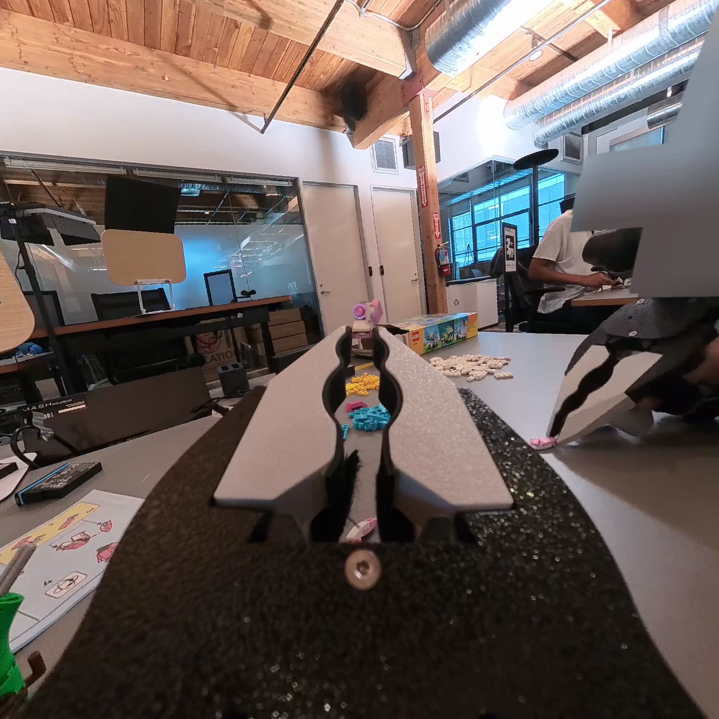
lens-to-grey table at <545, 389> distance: 0.39 m
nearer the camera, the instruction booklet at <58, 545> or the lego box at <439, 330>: The instruction booklet
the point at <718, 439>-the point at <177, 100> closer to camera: The point at <718, 439>
